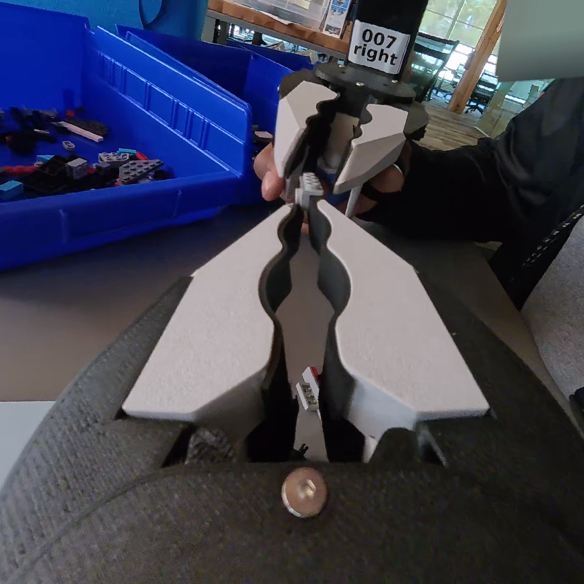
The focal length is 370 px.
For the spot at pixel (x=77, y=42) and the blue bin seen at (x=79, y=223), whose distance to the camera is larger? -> spot at pixel (x=77, y=42)
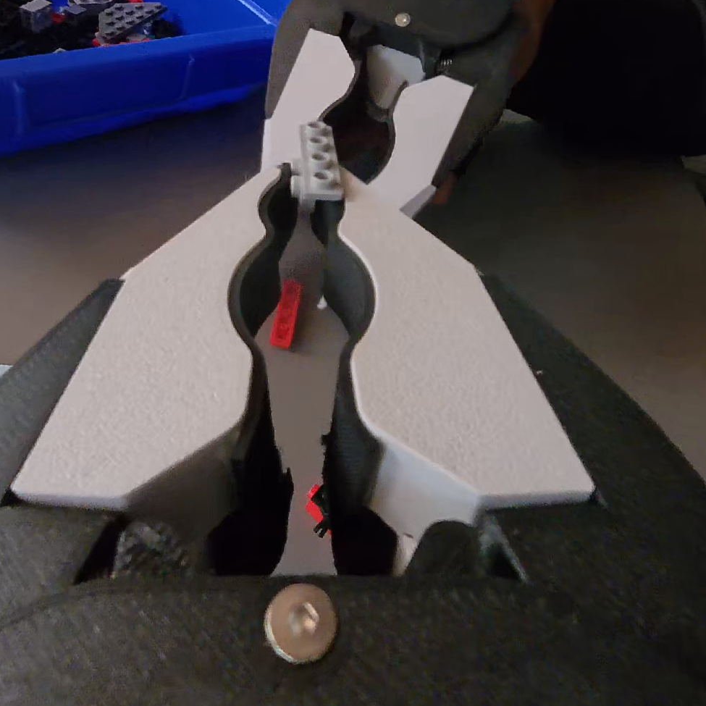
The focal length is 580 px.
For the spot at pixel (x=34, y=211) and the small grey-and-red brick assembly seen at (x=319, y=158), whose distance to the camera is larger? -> spot at pixel (x=34, y=211)
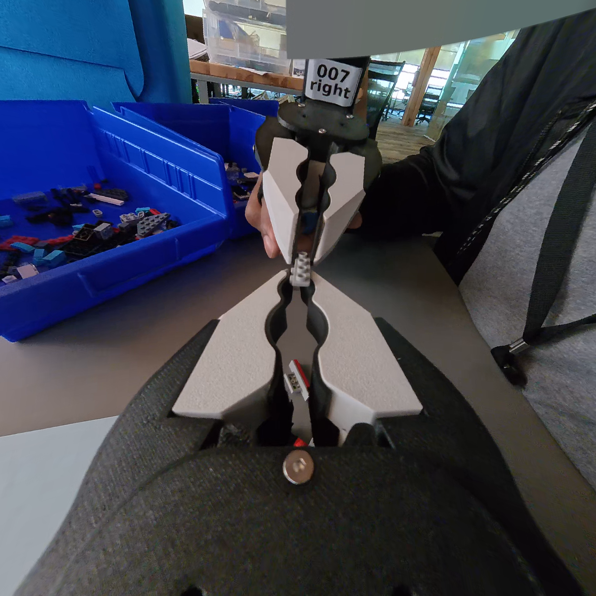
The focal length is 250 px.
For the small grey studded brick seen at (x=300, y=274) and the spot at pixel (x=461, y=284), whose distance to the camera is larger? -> spot at pixel (x=461, y=284)
